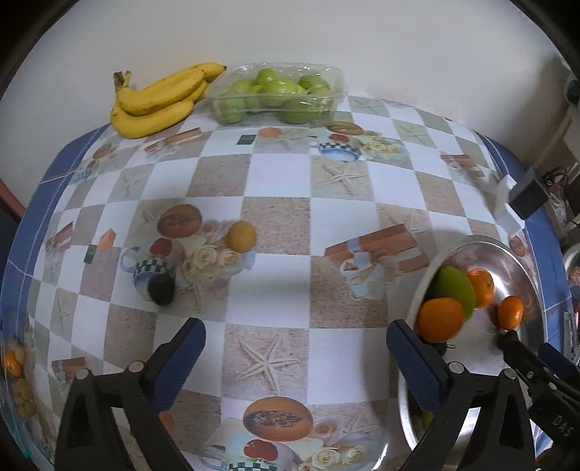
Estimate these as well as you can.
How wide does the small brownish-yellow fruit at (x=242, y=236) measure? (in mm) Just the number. 25
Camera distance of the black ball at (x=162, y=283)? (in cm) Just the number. 15.9
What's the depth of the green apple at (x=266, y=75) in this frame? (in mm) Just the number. 266
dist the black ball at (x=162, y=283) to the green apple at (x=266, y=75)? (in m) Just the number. 0.331
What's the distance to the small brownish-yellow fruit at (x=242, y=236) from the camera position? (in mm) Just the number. 178
